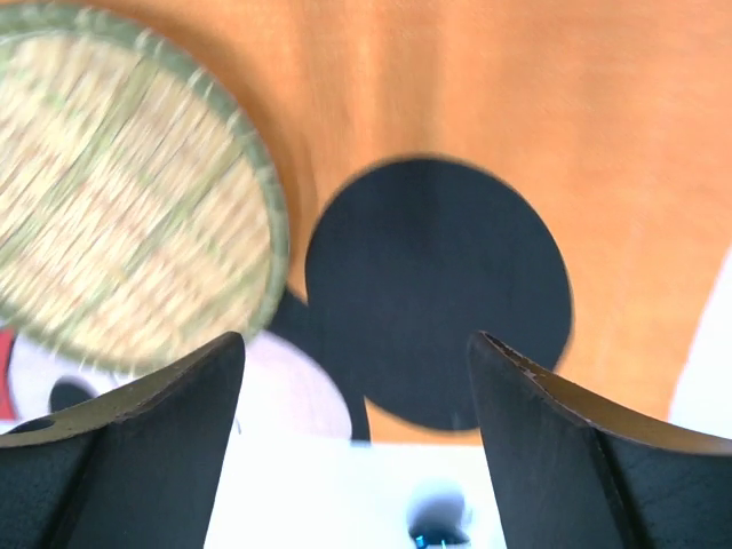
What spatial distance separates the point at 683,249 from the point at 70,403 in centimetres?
36.2

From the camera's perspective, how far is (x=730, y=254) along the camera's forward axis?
0.209 metres

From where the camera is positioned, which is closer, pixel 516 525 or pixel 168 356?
pixel 516 525

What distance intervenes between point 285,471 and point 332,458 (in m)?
0.037

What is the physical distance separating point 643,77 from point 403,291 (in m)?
0.139

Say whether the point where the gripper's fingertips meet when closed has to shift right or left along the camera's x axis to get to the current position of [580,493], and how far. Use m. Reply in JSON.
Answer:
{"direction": "right", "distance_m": 0.040}

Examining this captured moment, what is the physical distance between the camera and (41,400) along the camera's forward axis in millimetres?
288

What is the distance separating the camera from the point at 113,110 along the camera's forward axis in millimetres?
195

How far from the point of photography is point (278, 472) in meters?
0.302

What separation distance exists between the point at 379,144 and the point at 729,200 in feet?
0.521

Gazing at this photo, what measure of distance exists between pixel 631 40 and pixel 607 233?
0.267 ft

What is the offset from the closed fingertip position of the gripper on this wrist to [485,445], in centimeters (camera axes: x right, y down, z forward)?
(3.9, 2.9, -1.7)

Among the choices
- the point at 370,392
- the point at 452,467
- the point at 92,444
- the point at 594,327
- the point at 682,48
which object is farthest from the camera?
the point at 452,467

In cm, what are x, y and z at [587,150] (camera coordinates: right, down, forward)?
(9.7, -5.6, 19.4)

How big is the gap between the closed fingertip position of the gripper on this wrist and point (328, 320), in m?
0.096

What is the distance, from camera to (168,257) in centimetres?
22.9

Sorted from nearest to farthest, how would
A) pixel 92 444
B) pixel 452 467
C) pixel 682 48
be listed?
1. pixel 92 444
2. pixel 682 48
3. pixel 452 467

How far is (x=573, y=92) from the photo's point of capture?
0.605 feet

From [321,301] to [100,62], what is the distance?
0.145 metres

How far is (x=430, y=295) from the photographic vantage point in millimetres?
232

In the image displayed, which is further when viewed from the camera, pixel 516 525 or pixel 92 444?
pixel 516 525

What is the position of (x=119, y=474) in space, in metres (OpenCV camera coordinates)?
(-0.041, 0.032, 0.073)

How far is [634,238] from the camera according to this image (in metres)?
0.209

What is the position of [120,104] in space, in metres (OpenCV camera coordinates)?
(-0.107, -0.076, 0.193)

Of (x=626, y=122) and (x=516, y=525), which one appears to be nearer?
(x=516, y=525)

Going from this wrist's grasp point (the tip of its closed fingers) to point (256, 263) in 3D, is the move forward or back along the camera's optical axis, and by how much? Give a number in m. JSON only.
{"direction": "forward", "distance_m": 0.068}

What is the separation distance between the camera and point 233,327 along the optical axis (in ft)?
0.761
